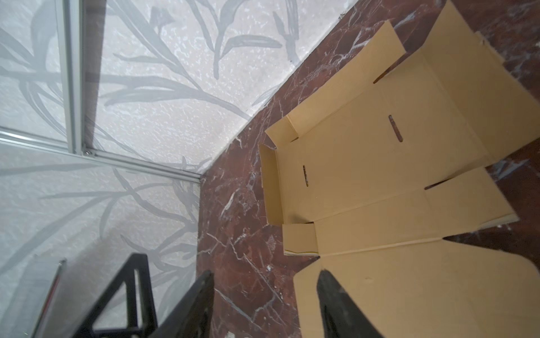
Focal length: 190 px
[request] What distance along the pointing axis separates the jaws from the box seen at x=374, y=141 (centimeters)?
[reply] The approach depth from the fingertips to the box seen at x=374, y=141 is about 18.4 centimeters.
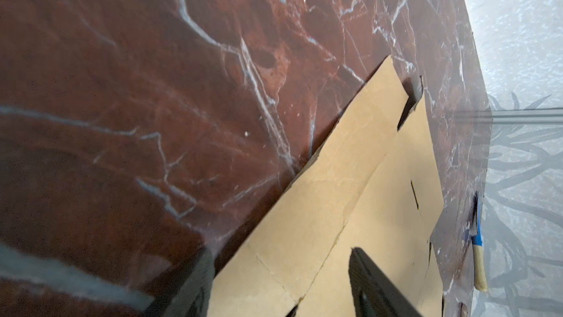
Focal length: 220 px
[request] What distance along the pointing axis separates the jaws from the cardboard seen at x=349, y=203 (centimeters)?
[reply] The approach depth from the fingertips to the cardboard seen at x=349, y=203 is about 5.5 centimeters.
